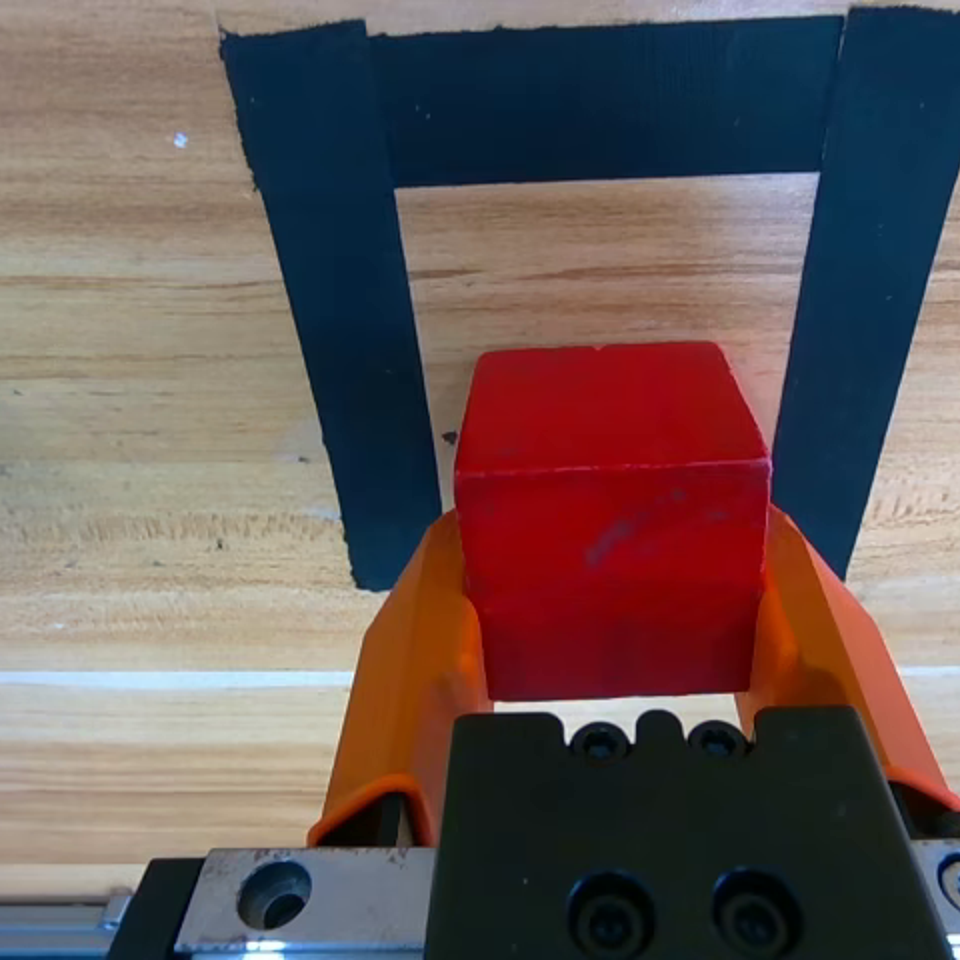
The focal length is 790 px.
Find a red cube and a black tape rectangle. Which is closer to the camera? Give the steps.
Red cube: at (613, 521), depth: about 10.2 cm
Black tape rectangle: at (349, 301), depth: about 12.7 cm
Comparison: 10.2 < 12.7
Closer: red cube
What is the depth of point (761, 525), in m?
0.102
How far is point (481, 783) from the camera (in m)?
0.073
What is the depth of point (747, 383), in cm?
13.5
